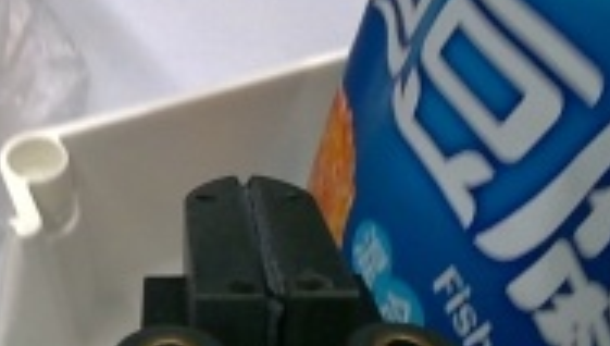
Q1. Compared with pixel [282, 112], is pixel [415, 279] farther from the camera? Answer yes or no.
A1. no

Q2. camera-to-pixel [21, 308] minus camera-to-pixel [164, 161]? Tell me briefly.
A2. Close to -3.7cm.

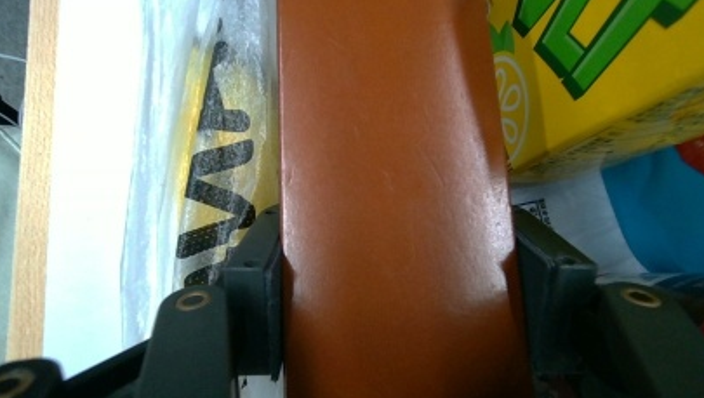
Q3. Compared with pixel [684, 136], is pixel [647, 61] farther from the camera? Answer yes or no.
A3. no

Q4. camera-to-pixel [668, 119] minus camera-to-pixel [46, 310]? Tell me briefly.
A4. Close to -5.3cm.

